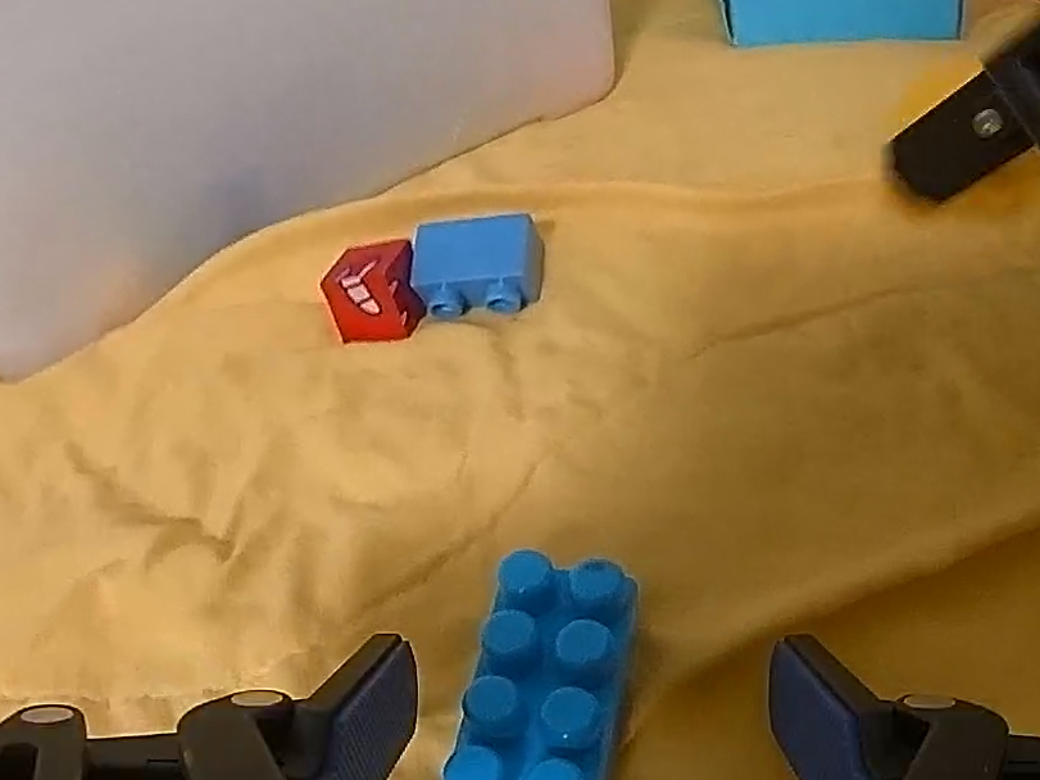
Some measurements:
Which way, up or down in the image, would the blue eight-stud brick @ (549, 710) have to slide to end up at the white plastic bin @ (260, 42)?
up
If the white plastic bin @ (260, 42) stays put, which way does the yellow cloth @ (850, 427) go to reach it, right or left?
left
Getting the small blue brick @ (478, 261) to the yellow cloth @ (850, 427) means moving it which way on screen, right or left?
right
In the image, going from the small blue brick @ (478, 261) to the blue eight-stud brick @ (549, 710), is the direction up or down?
down
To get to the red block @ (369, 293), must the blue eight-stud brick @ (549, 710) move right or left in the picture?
left
